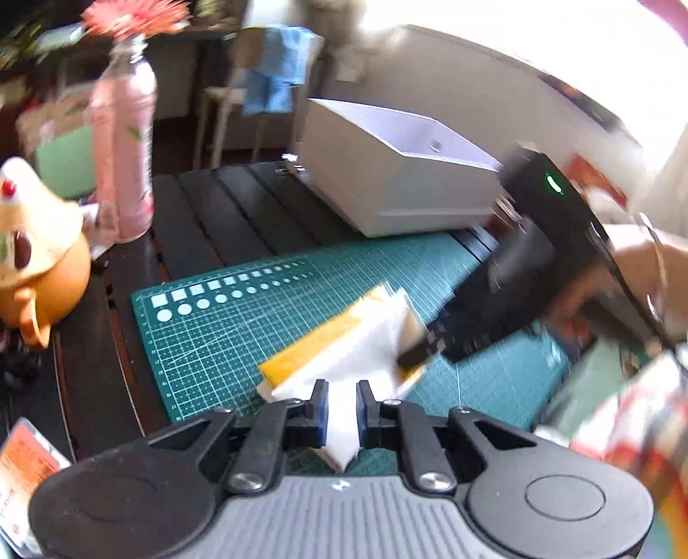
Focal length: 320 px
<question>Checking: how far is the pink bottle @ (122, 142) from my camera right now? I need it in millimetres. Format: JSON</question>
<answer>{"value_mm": 207}</answer>
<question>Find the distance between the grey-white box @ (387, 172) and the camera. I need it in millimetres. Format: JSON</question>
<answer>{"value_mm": 326}</answer>
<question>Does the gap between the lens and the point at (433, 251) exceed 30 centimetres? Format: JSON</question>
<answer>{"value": true}</answer>
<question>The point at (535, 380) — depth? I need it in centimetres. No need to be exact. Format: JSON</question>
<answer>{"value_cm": 31}</answer>
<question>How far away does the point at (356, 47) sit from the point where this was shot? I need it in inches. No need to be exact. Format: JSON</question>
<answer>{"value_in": 43}</answer>
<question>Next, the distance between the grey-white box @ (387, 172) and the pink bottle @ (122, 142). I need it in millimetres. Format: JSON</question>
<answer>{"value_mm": 275}</answer>
